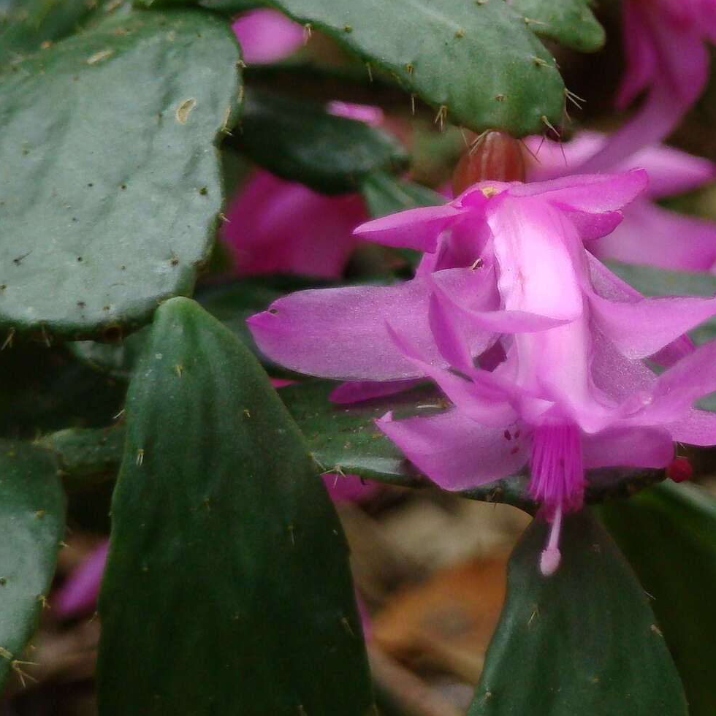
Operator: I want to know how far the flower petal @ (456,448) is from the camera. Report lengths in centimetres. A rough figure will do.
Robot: 14 centimetres
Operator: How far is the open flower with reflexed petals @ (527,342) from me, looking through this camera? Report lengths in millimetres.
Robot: 142 millimetres
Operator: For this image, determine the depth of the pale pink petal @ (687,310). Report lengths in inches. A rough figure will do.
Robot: 6 inches
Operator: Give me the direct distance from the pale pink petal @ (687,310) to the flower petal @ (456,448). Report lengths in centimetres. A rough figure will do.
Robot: 2 centimetres
